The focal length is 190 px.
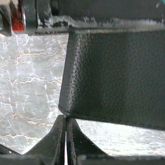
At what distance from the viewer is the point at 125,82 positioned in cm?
11.9

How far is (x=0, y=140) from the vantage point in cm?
31.6

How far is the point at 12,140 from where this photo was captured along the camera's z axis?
0.30 m

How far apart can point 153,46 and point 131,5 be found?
0.03 meters

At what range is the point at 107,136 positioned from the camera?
205 mm

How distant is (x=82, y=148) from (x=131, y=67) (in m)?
0.06

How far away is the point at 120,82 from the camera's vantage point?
119mm

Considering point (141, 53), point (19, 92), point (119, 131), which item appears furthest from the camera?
point (19, 92)

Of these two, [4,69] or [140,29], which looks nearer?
[140,29]

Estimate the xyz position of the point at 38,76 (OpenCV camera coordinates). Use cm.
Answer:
(-5.4, -0.8, 23.8)

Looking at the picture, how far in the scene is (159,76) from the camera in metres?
0.12

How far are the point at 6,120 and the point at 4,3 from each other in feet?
0.86

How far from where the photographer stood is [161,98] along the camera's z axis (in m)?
0.12

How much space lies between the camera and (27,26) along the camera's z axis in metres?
0.07

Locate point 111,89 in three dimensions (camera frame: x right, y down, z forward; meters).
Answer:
(0.017, 0.004, 0.120)

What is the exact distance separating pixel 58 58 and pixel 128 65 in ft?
0.38

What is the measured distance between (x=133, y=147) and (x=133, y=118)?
3.22 inches

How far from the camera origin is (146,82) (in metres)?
0.12

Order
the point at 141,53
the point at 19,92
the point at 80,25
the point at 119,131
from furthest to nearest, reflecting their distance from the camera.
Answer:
the point at 19,92, the point at 119,131, the point at 141,53, the point at 80,25

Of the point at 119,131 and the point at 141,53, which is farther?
the point at 119,131

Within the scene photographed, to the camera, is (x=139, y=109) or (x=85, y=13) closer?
(x=85, y=13)

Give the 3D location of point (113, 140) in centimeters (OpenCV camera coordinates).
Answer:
(3.2, 6.1, 20.2)
